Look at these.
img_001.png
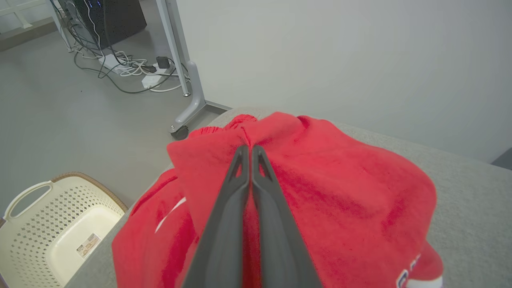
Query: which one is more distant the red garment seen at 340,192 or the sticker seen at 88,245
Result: It's the sticker.
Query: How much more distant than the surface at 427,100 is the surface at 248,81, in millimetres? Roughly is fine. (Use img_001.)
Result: Depth difference is 199 millimeters.
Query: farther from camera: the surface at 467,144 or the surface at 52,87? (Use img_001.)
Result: The more distant is the surface at 52,87.
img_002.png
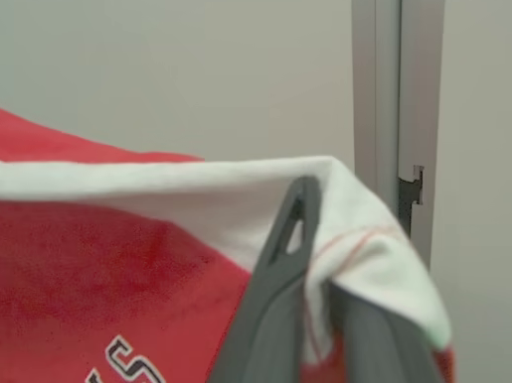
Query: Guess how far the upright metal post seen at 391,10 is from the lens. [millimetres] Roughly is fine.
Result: It's 332 millimeters away.
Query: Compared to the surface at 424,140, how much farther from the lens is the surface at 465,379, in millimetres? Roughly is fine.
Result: Just about 69 millimeters.
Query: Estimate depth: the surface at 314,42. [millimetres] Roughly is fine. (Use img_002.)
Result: 367 millimeters from the camera.
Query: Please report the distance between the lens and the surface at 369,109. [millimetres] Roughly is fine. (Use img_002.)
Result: I'd estimate 372 millimeters.
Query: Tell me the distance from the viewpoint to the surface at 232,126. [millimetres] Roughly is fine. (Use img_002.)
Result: 429 millimeters, roughly.
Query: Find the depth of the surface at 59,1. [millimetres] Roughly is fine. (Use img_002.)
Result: The surface at 59,1 sits about 462 millimeters away.
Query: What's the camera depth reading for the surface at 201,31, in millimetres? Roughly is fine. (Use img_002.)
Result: It's about 407 millimeters away.
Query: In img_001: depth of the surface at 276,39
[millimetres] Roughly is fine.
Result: 511 millimeters, roughly.
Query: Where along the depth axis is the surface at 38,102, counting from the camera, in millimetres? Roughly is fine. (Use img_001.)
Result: Close to 984 millimeters.
